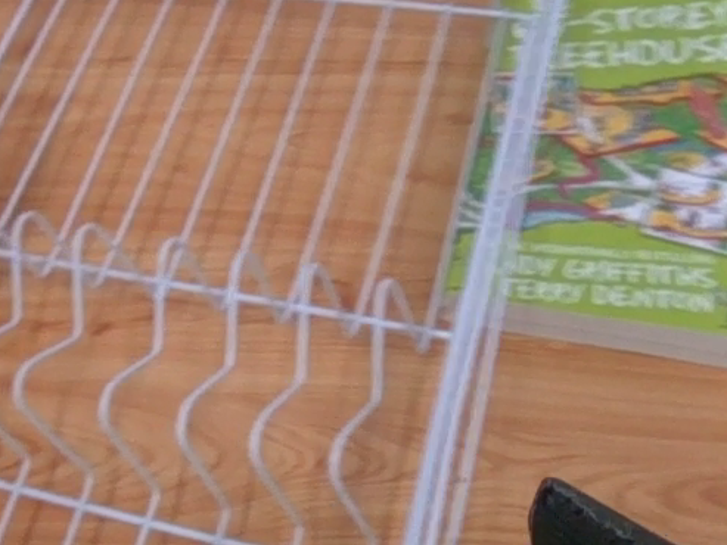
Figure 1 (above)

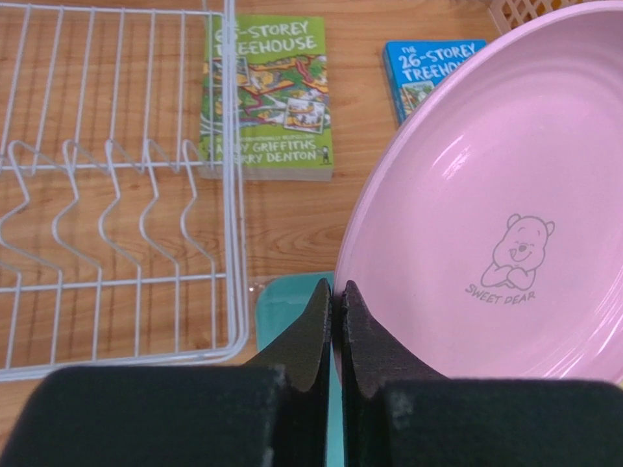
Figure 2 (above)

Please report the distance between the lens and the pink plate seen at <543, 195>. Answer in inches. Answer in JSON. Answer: {"value_in": 6.6}
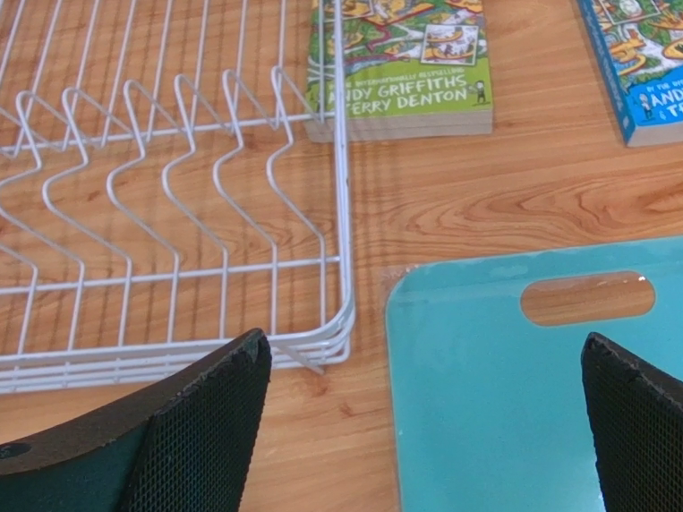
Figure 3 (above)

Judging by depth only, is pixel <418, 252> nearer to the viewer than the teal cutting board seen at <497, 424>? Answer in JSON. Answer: {"value": false}
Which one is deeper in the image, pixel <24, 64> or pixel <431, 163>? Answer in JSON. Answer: {"value": "pixel <24, 64>"}
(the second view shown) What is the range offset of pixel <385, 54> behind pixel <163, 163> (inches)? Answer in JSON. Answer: {"value_in": 4.2}
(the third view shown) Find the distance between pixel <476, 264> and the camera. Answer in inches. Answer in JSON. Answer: {"value_in": 14.4}
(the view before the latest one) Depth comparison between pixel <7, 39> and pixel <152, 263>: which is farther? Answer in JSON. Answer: {"value": "pixel <7, 39>"}
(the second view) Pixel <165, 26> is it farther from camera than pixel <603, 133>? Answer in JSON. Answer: {"value": true}
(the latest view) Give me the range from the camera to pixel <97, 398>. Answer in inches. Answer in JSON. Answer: {"value_in": 14.5}
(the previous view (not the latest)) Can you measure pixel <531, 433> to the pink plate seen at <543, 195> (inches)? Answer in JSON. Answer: {"value_in": 6.4}
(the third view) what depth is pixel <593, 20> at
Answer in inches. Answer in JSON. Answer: {"value_in": 16.6}
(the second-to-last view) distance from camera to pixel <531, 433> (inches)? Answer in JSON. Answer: {"value_in": 1.2}
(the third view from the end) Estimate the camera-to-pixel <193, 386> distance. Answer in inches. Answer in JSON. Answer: {"value_in": 17.0}
